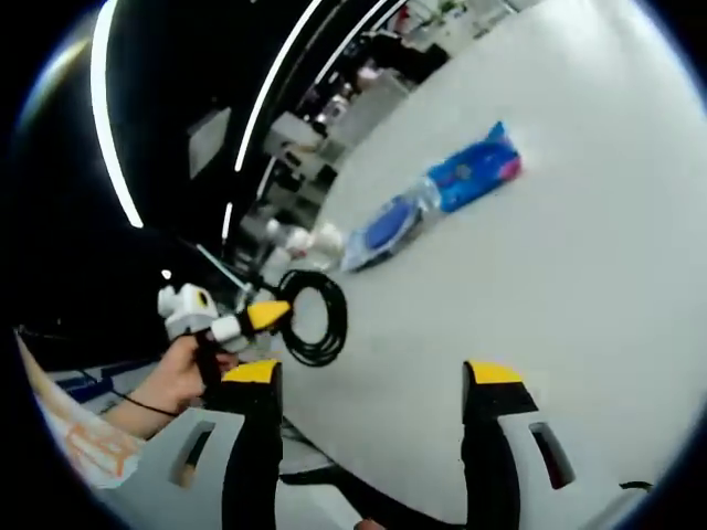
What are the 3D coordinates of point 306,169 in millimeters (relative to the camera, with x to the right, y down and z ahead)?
(-933, -1394, 3392)

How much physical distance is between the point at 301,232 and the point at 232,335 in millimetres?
321

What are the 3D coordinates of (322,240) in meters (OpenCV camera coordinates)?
(-0.087, -0.036, 0.455)

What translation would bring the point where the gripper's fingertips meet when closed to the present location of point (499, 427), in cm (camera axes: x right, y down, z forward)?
(3.1, -0.2, -7.8)

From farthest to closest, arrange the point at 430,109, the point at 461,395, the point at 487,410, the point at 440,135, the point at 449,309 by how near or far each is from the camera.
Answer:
the point at 430,109 > the point at 440,135 > the point at 449,309 > the point at 461,395 > the point at 487,410

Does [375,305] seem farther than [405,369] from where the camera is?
Yes

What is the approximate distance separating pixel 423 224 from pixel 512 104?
249 mm

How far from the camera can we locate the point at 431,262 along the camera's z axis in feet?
0.876

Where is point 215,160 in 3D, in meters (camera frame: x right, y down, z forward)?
(-2.645, -1.724, 3.233)

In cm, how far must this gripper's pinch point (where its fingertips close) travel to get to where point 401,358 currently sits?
11.7

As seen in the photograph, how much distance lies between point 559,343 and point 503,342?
0.155ft

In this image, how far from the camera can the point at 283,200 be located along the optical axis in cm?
448.5

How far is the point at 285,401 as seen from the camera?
0.409m

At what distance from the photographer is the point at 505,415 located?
55mm

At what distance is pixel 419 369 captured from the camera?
20.4 cm

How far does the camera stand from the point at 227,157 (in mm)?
3477

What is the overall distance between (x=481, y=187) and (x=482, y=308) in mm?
141

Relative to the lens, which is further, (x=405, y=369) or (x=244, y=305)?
(x=244, y=305)

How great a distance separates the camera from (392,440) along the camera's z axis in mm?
176

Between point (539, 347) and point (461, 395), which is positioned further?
point (461, 395)

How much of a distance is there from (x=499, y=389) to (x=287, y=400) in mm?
467

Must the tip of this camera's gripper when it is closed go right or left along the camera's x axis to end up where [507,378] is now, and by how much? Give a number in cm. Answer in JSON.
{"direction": "right", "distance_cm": 4.8}

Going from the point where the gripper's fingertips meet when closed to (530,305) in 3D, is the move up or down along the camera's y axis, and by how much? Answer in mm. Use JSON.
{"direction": "up", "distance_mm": 20}

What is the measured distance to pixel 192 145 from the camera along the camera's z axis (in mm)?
2219

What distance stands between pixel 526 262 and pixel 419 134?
0.454m

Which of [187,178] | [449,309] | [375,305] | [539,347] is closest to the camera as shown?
[539,347]

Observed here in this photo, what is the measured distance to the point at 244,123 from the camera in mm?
3364
